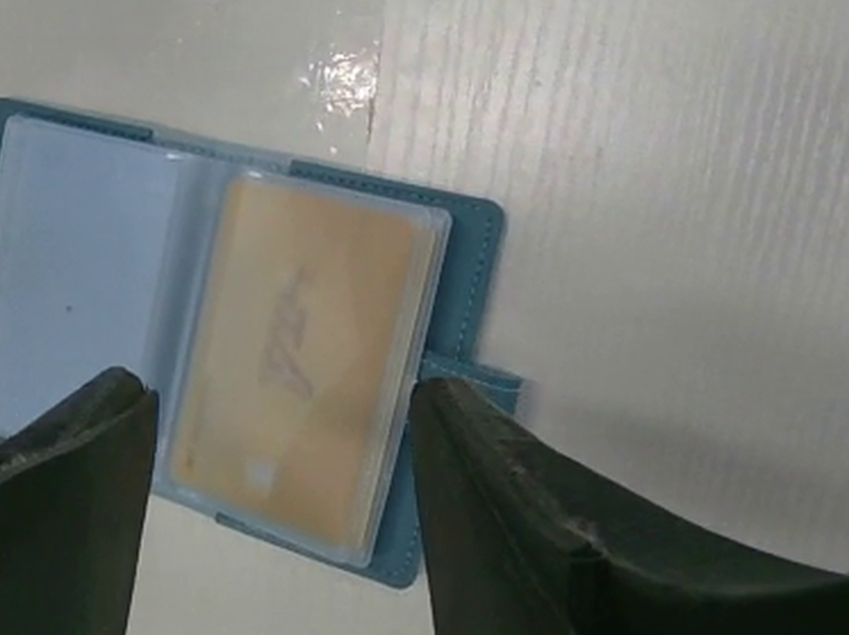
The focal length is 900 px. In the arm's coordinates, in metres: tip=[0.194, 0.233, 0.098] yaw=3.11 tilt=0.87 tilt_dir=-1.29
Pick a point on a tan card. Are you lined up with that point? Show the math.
Tan card: pixel (312, 290)
Spot straight below the gripper: (394, 339)
Error right in the image ≈ -0.022 m
Error up in the image ≈ 0.012 m
Image right, in the arm's axes = (cos(yaw), sin(yaw)) = (cos(3.11), sin(3.11)) = (-1.000, 0.032)
Image up, in the arm's axes = (-sin(yaw), cos(yaw)) = (-0.032, -1.000)
Move = error right × image right + error up × image up = -0.022 × (-1.000, 0.032) + 0.012 × (-0.032, -1.000) = (0.022, -0.013) m
Target = tip + move = (0.194, 0.233) + (0.022, -0.013) = (0.216, 0.220) m
Length of the move = √(0.022² + (-0.013)²) = 0.026 m
Lined up (within 0.02 m)? 0.026 ≥ 0.02, so no
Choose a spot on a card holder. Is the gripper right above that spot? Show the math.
Card holder: pixel (96, 219)
Spot straight below the gripper: (394, 339)
Error right in the image ≈ -0.090 m
Error up in the image ≈ 0.031 m
Image right, in the arm's axes = (cos(yaw), sin(yaw)) = (cos(3.11), sin(3.11)) = (-1.000, 0.032)
Image up, in the arm's axes = (-sin(yaw), cos(yaw)) = (-0.032, -1.000)
Move = error right × image right + error up × image up = -0.090 × (-1.000, 0.032) + 0.031 × (-0.032, -1.000) = (0.089, -0.034) m
Target = tip + move = (0.194, 0.233) + (0.089, -0.034) = (0.283, 0.199) m
Length of the move = √(0.089² + (-0.034)²) = 0.095 m
Lined up (within 0.02 m)? 0.095 ≥ 0.02, so no
